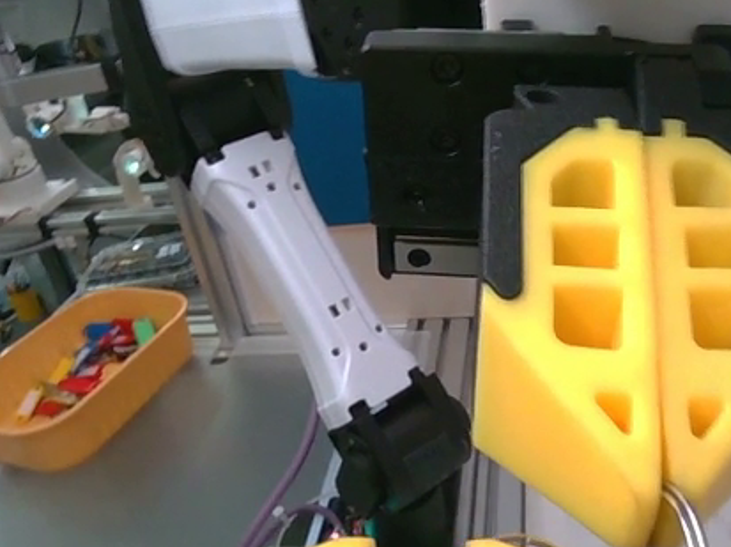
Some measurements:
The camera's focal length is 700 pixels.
1. Which of the spot at x=682, y=505 and the spot at x=337, y=43 is at the front, depth-wise?
spot at x=682, y=505
2. Is the separation between the spot at x=238, y=494 and the camera under 50cm? (yes/no)
no
3. Using depth, how far is the spot at x=668, y=471 from the spot at x=238, y=494 in centimeters?
56.4
4. quick q: the spot at x=400, y=455 farther from cam than the spot at x=680, y=73? (yes/no)
yes
5. How far off is the spot at x=280, y=438 from whoever took this picture in centimeters?
66.0
6. What depth does the camera see the spot at x=668, y=471 at in centimeters?
8.6
